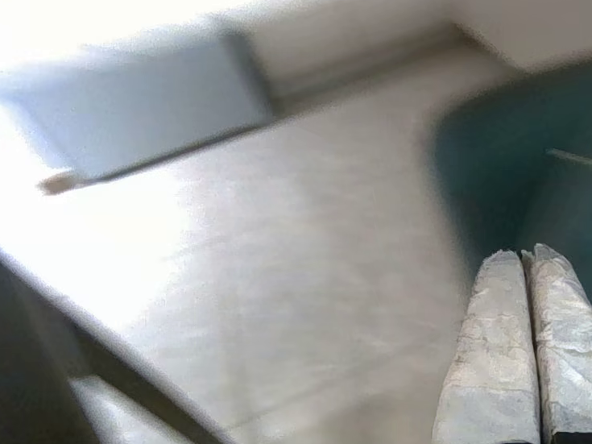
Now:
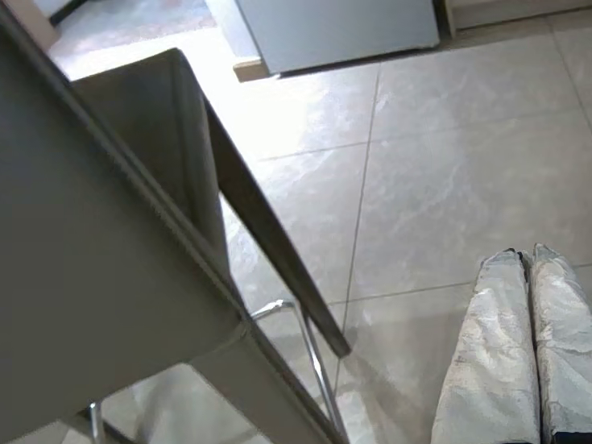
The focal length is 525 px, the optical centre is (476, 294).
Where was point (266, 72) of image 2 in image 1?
[82, 179]
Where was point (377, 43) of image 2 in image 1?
[202, 130]
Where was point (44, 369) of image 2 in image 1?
out of view
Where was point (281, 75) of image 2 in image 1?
[100, 180]
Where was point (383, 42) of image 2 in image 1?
[209, 127]
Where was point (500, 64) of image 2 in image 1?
[339, 129]
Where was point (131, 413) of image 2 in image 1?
out of view
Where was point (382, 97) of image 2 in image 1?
[222, 187]
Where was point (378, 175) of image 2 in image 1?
[242, 272]
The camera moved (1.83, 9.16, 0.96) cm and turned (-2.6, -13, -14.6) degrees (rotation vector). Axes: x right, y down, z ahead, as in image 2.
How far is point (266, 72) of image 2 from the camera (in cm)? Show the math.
Match in image 1: (82, 179)
Lens distortion: small
Corrected for the turn = (82, 179) rotated by (2.6, 13, 14.6) degrees = (277, 98)
Parallax in y = 98 − 72 = 26 px
Pixels from centre = 98 − 294 = -196 px
Depth = (focal length × move down − pixels from centre × move ahead) / parallax = (525 × 9.16 − (-196) × 0.96) / 26 = (4809 − (-188.16)) / 26 = 4997.16 / 26 = 192.2 cm
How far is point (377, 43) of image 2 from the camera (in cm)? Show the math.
Match in image 1: (202, 130)
Lens distortion: small
Corrected for the turn = (202, 130) rotated by (2.6, 13, 14.6) degrees = (384, 71)
Parallax in y = 71 − 43 = 28 px
Pixels from centre = 71 − 294 = -223 px
Depth = (focal length × move down − pixels from centre × move ahead) / parallax = (525 × 9.16 − (-223) × 0.96) / 28 = (4809 − (-214.08)) / 28 = 5023.08 / 28 = 179.4 cm
